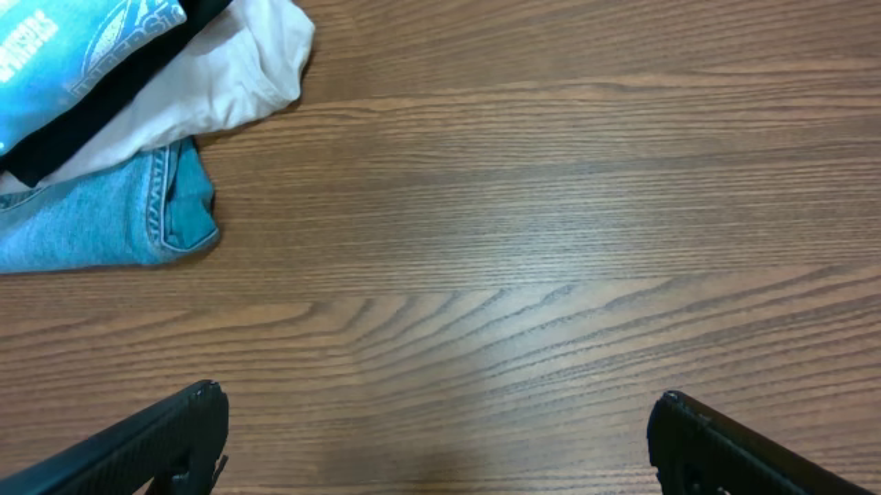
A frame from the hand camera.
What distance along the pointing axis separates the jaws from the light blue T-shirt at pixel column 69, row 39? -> 19.1 cm
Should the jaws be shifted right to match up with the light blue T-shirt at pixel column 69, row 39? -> no
